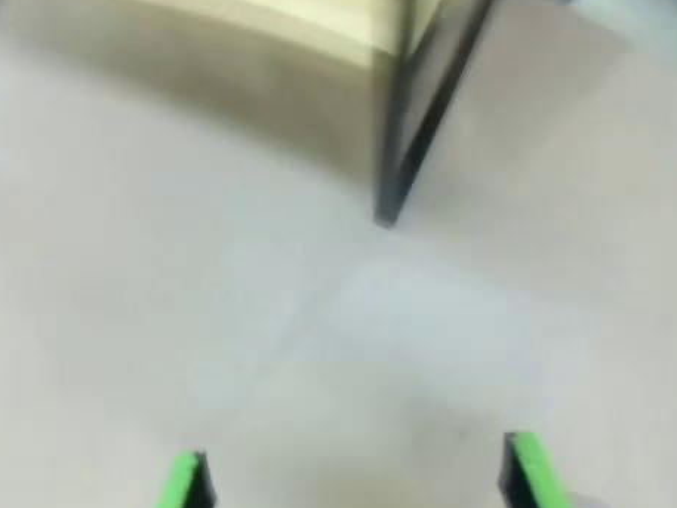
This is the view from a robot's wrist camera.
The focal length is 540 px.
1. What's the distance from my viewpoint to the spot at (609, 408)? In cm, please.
29.0 centimetres from the camera.
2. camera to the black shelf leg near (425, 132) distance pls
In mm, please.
It's 330 millimetres away.
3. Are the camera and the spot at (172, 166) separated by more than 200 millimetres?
Yes.
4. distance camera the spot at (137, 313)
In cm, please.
About 32.0 centimetres.
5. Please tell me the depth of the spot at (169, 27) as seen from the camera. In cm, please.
Close to 35.8 centimetres.
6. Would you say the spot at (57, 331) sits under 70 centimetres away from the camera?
Yes.
